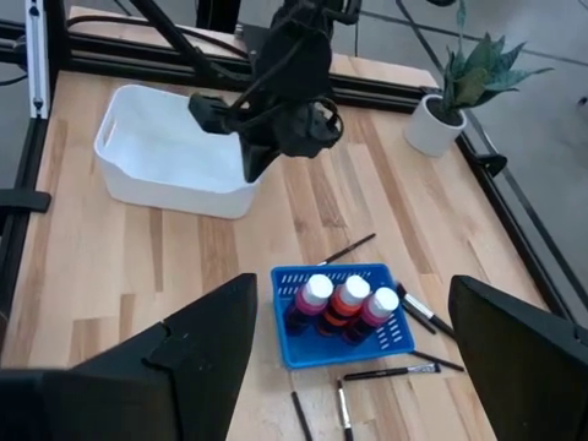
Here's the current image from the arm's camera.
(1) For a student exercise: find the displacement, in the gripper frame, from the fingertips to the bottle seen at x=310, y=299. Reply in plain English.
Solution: Along the gripper's own axes, the bottle seen at x=310, y=299 is offset from the fingertips by 0.7 inches left, 6.3 inches down and 10.1 inches forward.
